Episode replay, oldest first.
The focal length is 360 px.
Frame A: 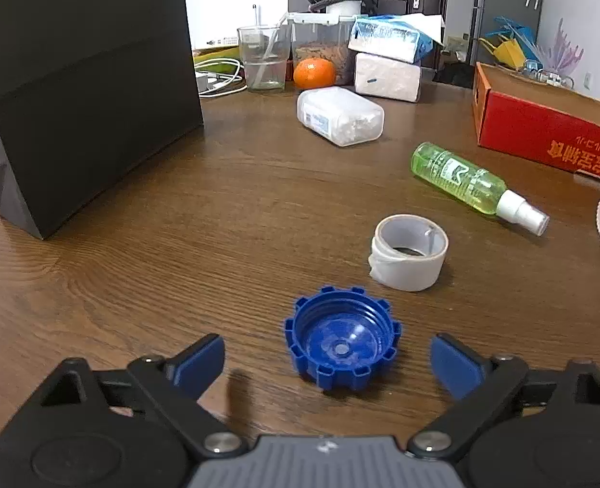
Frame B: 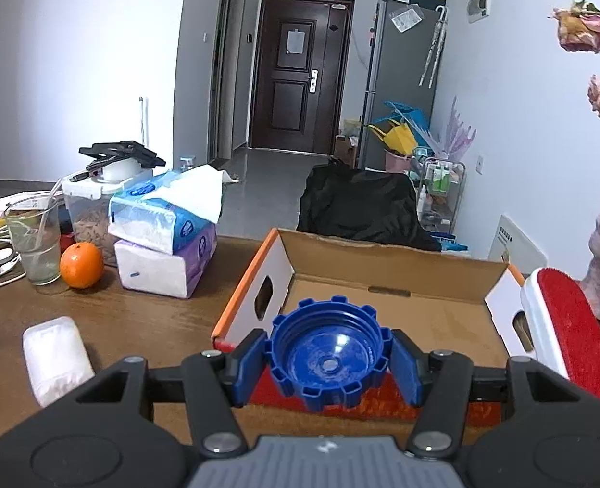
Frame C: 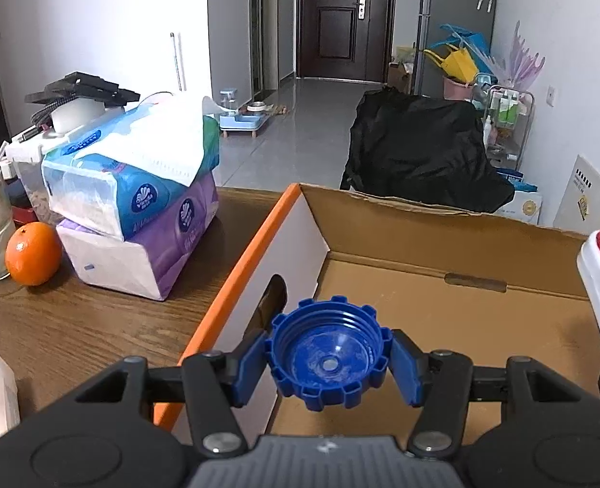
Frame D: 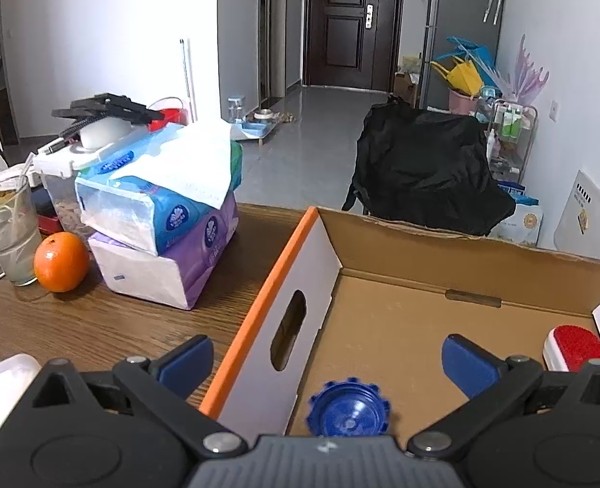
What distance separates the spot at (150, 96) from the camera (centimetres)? 252.5
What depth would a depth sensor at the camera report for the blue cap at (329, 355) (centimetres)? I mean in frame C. 14.8
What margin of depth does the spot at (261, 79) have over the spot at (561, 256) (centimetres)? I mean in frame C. 313.1
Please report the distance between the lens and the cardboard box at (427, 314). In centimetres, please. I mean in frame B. 44.3
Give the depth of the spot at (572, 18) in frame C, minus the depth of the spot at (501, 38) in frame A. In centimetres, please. -116.2
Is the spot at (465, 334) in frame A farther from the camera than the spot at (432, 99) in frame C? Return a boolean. false
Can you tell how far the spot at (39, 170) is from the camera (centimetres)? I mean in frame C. 28.3
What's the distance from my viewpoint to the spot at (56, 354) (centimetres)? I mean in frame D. 26.2
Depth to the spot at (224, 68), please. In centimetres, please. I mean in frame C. 252.6
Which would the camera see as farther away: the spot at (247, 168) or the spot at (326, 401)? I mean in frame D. spot at (247, 168)
